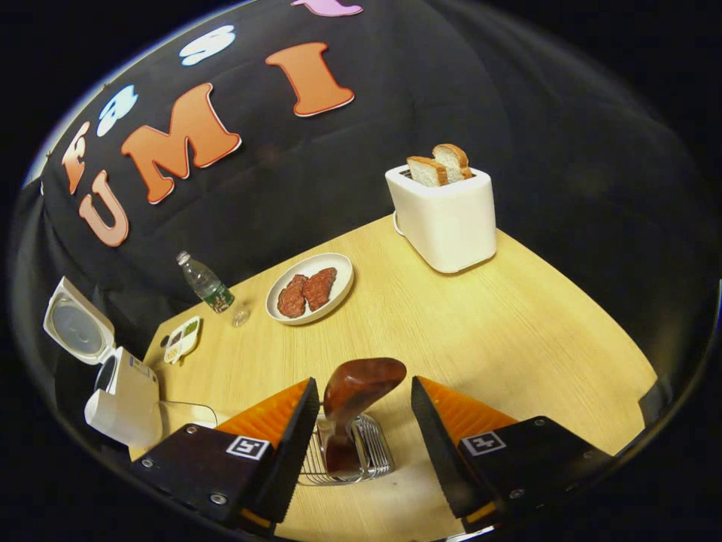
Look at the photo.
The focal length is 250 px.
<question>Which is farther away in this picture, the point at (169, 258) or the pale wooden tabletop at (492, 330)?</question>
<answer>The point at (169, 258).</answer>
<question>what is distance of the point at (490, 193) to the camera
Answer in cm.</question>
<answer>29.0 cm.</answer>
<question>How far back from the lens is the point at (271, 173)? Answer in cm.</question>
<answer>56.7 cm.</answer>
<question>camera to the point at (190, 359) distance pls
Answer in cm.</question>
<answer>47.1 cm.</answer>
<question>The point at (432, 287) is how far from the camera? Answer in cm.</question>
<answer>38.4 cm.</answer>
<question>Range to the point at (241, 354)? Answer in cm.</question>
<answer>42.5 cm.</answer>
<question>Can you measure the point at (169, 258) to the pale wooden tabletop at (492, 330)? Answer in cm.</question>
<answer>94.4 cm.</answer>
